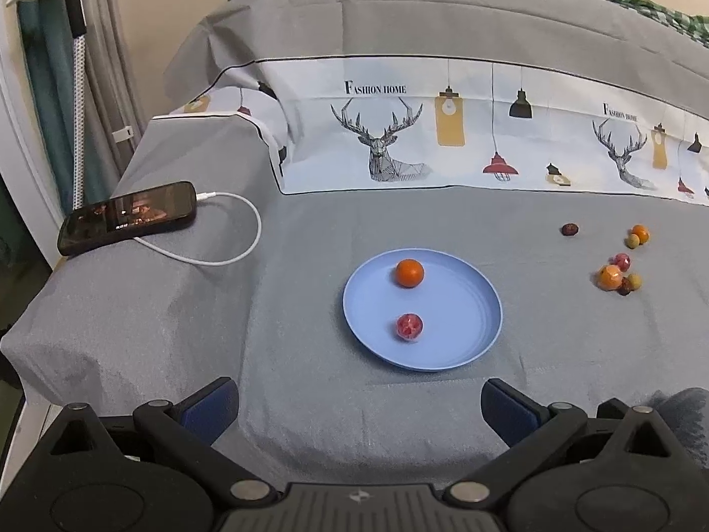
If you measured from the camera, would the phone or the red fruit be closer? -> the phone
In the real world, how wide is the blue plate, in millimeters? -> 202 millimetres
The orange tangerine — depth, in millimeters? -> 493 millimetres
